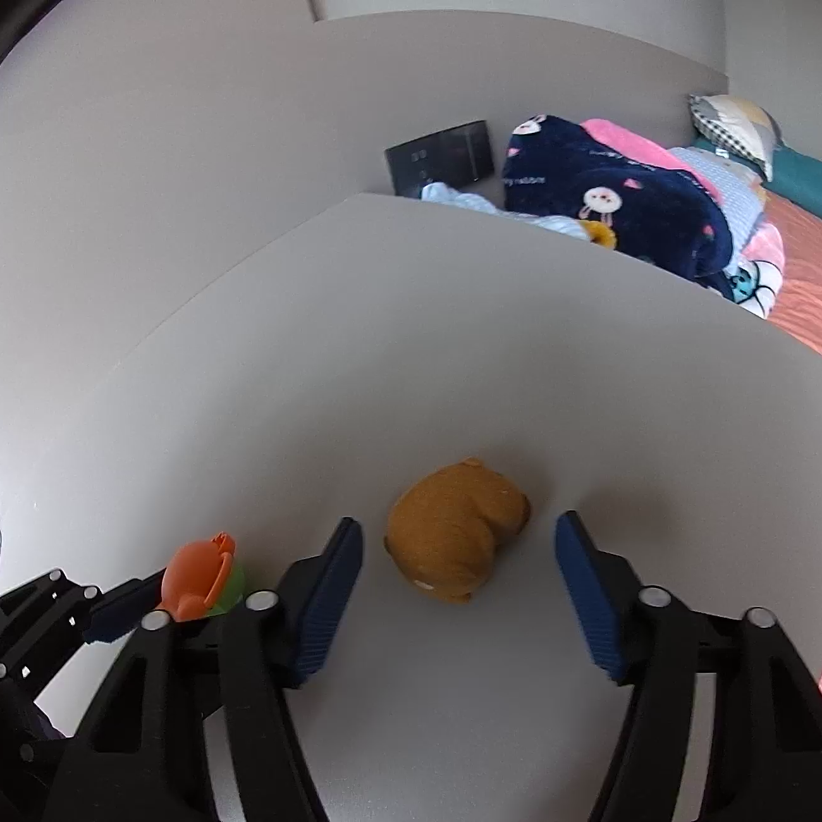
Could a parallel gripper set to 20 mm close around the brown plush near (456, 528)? no
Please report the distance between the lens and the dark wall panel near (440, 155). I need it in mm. Around 401 mm.
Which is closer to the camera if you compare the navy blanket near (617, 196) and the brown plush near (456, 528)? The nearer one is the brown plush.
